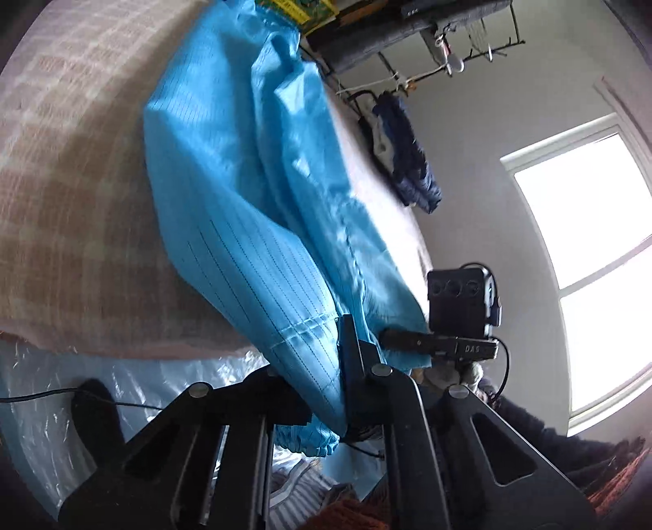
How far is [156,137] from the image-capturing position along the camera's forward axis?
0.392 ft

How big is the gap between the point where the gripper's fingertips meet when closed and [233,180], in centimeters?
14.3

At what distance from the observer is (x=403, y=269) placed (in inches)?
20.63

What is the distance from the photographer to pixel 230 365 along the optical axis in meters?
0.17

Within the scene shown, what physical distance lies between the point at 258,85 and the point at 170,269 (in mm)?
242

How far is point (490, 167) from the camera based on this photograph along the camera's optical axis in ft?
3.90

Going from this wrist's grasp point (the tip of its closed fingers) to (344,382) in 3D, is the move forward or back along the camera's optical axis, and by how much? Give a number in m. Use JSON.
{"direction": "back", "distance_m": 0.051}

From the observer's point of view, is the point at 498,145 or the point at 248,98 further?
the point at 498,145

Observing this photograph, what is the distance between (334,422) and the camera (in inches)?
2.77

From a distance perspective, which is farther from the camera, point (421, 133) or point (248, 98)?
point (421, 133)

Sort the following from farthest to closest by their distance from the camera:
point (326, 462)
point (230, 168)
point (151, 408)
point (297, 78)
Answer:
point (326, 462)
point (297, 78)
point (230, 168)
point (151, 408)

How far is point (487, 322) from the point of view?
210 mm

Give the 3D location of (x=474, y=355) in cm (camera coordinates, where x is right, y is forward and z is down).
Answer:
(13.2, 18.5, 8.6)

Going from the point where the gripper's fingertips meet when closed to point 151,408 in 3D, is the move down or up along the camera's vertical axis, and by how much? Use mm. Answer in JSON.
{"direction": "down", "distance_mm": 63}

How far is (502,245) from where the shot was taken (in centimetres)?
112.5

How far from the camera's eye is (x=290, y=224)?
0.21 meters

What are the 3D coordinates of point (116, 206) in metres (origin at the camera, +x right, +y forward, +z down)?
(-0.141, 0.121, -0.035)

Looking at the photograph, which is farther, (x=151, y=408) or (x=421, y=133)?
(x=421, y=133)

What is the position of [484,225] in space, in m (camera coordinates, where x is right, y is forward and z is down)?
(0.869, 1.190, -0.188)

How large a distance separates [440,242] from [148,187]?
1.41 metres

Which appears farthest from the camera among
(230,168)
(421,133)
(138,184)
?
(421,133)

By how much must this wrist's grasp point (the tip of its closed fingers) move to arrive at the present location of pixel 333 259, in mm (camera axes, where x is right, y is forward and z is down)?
(5, 70, -35)

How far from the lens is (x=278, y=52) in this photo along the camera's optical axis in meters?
0.27

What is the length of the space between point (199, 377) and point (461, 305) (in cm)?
23.9

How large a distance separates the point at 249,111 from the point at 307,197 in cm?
12.8

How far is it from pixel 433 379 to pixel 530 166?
160.9 cm

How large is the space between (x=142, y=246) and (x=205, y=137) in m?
0.10
